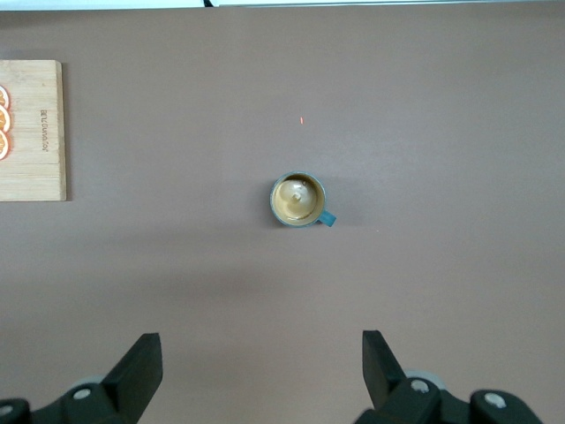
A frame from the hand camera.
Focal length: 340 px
Find the distance between point (300, 316) and the camera. Measure in mm.
604
what is distance between point (274, 386) and point (82, 145)
Measure in mm.
544
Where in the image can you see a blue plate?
no blue plate visible
At which pixel can you see the cup, and how far away, in mm?
(299, 200), 588mm
